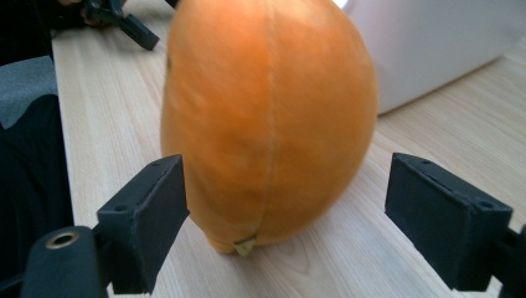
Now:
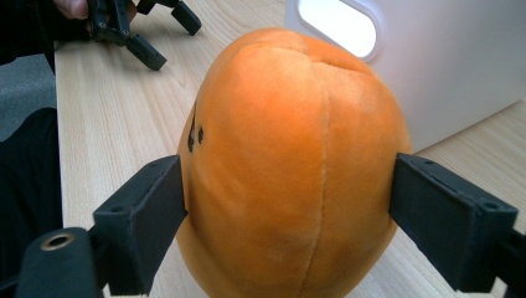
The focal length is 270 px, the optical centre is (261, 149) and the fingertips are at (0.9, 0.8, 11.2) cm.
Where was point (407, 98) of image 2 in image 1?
[382, 50]
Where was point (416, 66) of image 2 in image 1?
[389, 13]
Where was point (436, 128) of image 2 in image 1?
[416, 80]
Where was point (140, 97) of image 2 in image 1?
[136, 74]
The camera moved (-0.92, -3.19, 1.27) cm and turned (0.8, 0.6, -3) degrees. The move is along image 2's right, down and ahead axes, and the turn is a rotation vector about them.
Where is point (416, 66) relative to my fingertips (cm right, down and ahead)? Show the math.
In image 1: (389, 13)
Lens distortion: small
With the camera's turn undone = (389, 13) rotated by (-0.8, -0.6, 3) degrees = (391, 25)
Disparity in y = 25 − 66 = -41 px
Pixels from centre = 25 − 149 = -124 px
Depth = (focal length × move down − pixels from centre × move ahead) ÷ disparity = (270 × (-3.19) − (-124) × 1.27) ÷ (-41) = (-861.3 − (-157.48)) ÷ (-41) = -703.82 ÷ (-41) = 17.2 cm
Right of the camera = (x − centre x) × depth ÷ focal length = (416 − 261) × 17.2 ÷ 270 = 9.9 cm
Down from the camera = (y − centre y) × depth ÷ focal length = (66 − 149) × 17.2 ÷ 270 = -5.3 cm
Offset = (right, down, depth) − fingertips = (9.9, -5.3, 17.2) − (0.9, 0.8, 11.2) = (9.0, -6.1, 6.0) cm
If I closed now, would that point be between the fingertips? no
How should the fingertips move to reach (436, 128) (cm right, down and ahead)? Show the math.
In image 1: (416, 80)
Lens distortion: small
With the camera's turn undone = (416, 80) rotated by (-0.8, -0.6, 3) degrees = (415, 92)
Disparity in y = 92 − 128 = -36 px
Pixels from centre = 92 − 149 = -57 px
Depth = (focal length × move down − pixels from centre × move ahead) ÷ disparity = (270 × (-3.19) − (-57) × 1.27) ÷ (-36) = (-861.3 − (-72.39)) ÷ (-36) = -788.91 ÷ (-36) = 21.9 cm
Right of the camera = (x − centre x) × depth ÷ focal length = (436 − 261) × 21.9 ÷ 270 = 14.2 cm
Down from the camera = (y − centre y) × depth ÷ focal length = (128 − 149) × 21.9 ÷ 270 = -1.7 cm
Offset = (right, down, depth) − fingertips = (14.2, -1.7, 21.9) − (0.9, 0.8, 11.2) = (13.3, -2.5, 10.7) cm
If I closed now, would that point be between the fingertips? no
